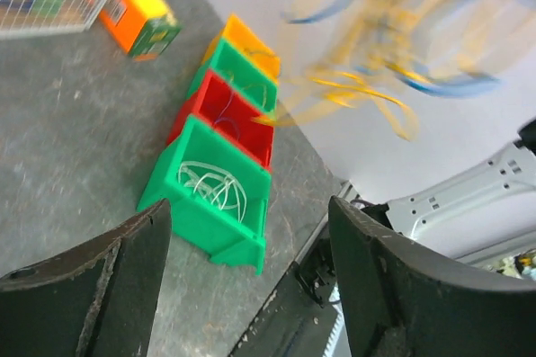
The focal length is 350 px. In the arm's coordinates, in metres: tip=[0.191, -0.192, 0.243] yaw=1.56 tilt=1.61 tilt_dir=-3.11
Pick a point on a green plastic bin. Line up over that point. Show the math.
Green plastic bin: pixel (233, 242)
Going straight down, the gripper lands at: (49, 343)
Error right in the image ≈ 0.144 m
Error up in the image ≈ 0.129 m
Image right, in the arm's axes = (cos(yaw), sin(yaw)) = (cos(1.56), sin(1.56)) = (0.011, 1.000)
Image up, in the arm's axes = (-sin(yaw), cos(yaw)) = (-1.000, 0.011)
Move = error right · image right + error up · image up = 0.144 · (0.011, 1.000) + 0.129 · (-1.000, 0.011) = (-0.127, 0.145) m
New position = tip + move = (0.191, -0.192) + (-0.127, 0.145) = (0.064, -0.047) m
Length of the move = √((-0.127)² + 0.145²) = 0.193 m
Lined up before the move (within 0.02 m)? 0.193 ≥ 0.02, so no
